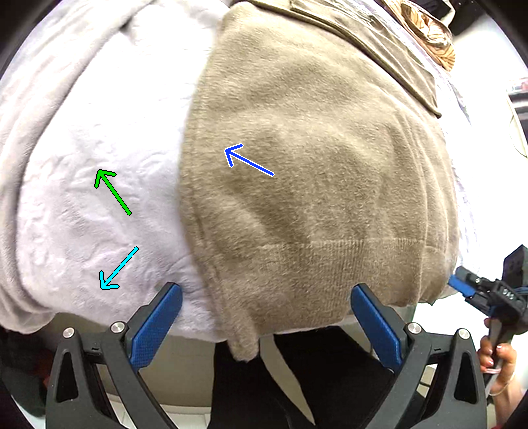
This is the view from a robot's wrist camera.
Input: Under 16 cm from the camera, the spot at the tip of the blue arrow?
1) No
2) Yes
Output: 2
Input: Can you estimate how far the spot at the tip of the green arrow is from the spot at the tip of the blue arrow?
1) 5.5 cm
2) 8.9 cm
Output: 2
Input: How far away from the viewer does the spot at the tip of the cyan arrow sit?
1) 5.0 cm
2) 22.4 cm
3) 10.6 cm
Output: 3
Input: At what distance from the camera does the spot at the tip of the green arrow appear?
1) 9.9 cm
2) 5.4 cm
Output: 1
